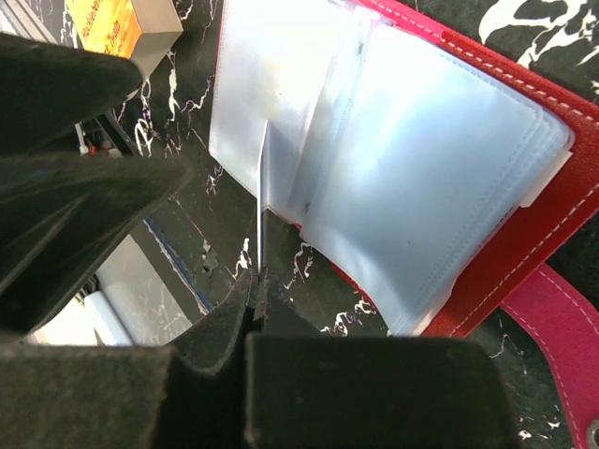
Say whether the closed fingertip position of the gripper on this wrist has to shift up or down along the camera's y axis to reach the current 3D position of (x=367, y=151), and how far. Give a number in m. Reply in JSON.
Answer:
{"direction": "up", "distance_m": 0.044}

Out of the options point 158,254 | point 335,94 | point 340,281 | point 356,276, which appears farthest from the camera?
point 158,254

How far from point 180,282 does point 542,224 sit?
0.995 ft

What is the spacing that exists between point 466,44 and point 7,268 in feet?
0.478

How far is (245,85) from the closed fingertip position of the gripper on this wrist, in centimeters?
8.1

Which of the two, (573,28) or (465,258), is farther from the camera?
(465,258)

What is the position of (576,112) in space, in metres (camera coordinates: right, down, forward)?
(0.065, -0.026, 0.098)

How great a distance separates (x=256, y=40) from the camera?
15.7cm

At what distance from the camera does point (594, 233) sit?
10.7 centimetres

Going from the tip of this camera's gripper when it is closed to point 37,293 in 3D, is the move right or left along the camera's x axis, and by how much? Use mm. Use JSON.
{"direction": "left", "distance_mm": 74}

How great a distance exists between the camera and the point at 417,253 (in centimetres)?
13.8

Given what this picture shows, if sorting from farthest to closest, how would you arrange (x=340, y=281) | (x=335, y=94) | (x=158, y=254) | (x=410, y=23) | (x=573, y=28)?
(x=158, y=254) > (x=340, y=281) > (x=335, y=94) > (x=410, y=23) > (x=573, y=28)

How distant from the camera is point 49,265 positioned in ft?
0.437

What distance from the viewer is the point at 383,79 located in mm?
127

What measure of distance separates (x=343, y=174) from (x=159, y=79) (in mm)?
164

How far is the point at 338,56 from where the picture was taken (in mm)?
134

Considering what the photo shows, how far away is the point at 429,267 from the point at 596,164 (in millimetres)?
54

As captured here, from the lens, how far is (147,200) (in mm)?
138

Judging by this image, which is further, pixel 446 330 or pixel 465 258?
pixel 446 330

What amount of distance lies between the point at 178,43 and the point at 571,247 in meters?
0.208

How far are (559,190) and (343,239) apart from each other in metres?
0.077

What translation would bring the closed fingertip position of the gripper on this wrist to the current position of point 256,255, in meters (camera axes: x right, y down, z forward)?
(-0.010, -0.001, 0.088)

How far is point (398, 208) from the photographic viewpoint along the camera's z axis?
138 millimetres

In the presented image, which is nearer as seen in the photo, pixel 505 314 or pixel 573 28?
pixel 573 28

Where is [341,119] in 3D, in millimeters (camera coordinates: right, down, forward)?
(14, -37, 144)

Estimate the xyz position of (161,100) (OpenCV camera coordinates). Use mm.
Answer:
(-91, -81, 262)

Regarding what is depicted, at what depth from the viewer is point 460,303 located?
0.137 metres
